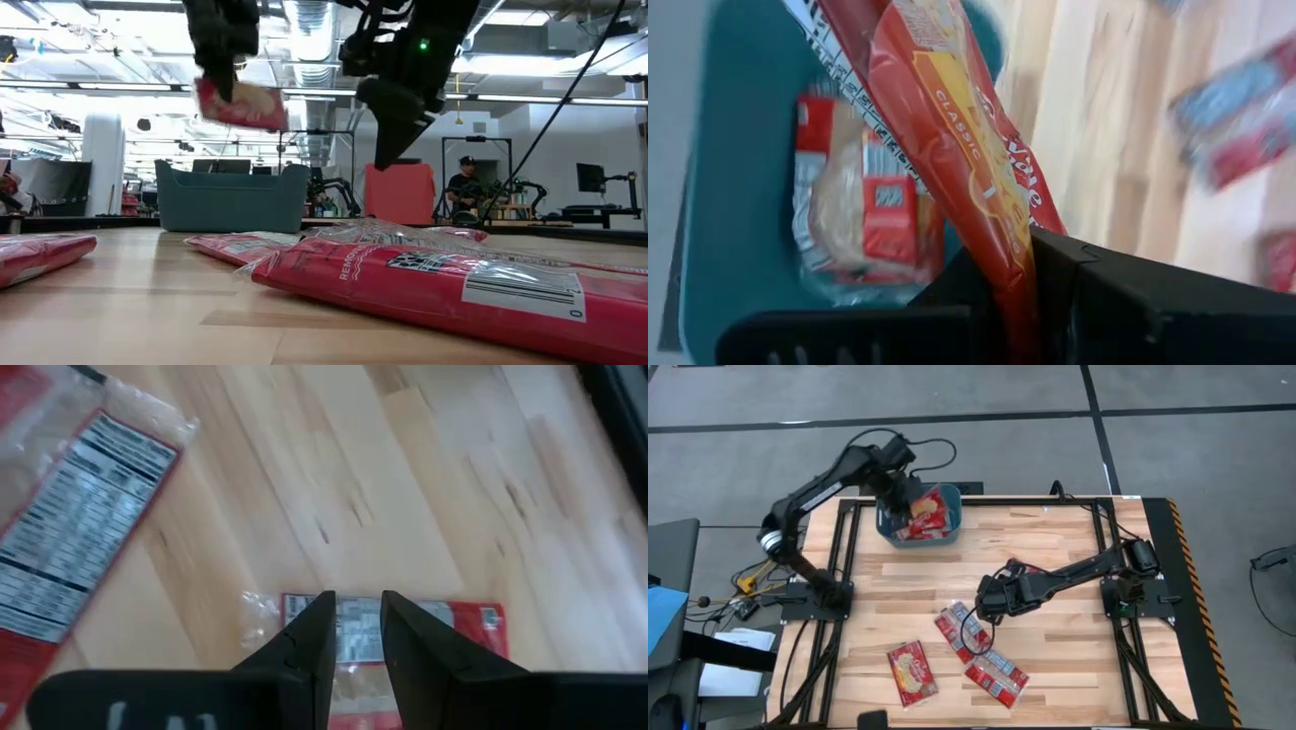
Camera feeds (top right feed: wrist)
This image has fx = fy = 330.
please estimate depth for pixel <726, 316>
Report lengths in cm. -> 23.6 cm.
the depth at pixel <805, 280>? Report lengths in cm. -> 31.5 cm.
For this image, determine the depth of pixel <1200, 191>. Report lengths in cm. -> 33.7 cm.
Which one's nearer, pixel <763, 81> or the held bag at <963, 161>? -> The held bag at <963, 161>.
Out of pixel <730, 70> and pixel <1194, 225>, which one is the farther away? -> Pixel <1194, 225>.
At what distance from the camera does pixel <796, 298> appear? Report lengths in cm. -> 30.0 cm.
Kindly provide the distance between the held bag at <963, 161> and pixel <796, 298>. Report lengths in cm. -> 29.9 cm.
